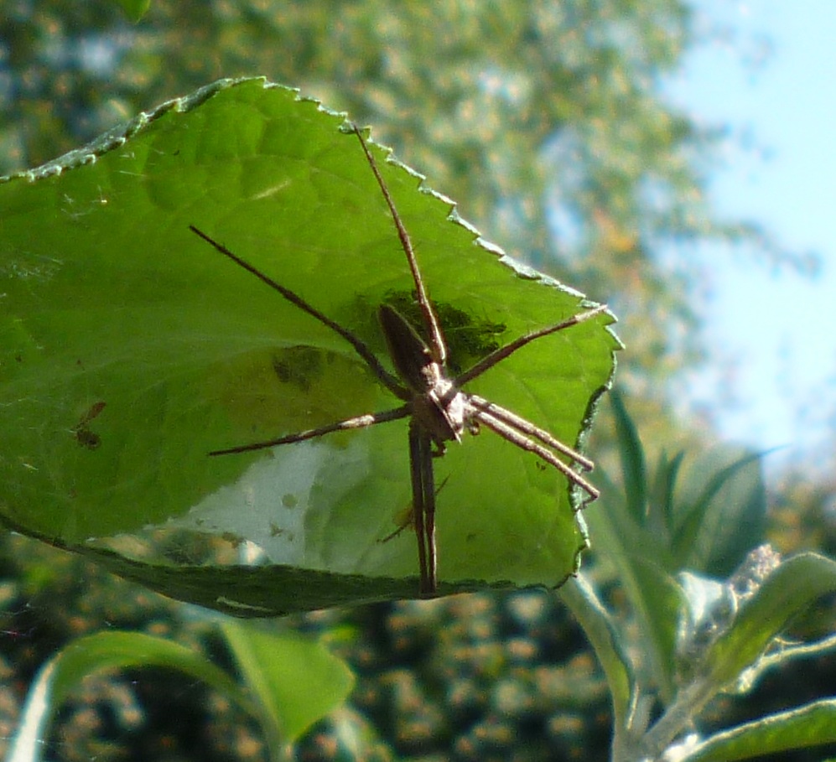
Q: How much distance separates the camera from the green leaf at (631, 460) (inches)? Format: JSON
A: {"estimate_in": 6.8}
